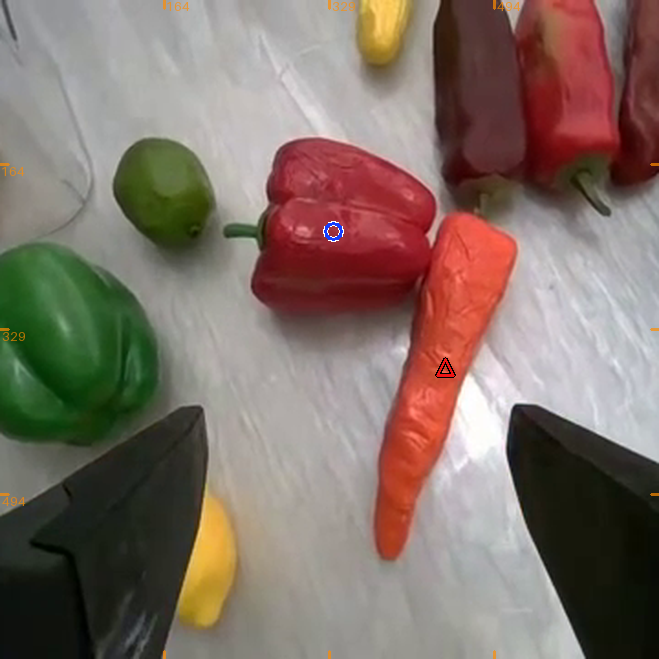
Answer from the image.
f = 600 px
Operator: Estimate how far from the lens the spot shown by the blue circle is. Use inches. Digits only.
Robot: 9.2
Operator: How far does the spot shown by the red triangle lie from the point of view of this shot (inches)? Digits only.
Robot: 9.4
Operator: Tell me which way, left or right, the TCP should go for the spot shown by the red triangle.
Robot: right
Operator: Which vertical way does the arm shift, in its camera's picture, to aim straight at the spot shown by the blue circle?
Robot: up
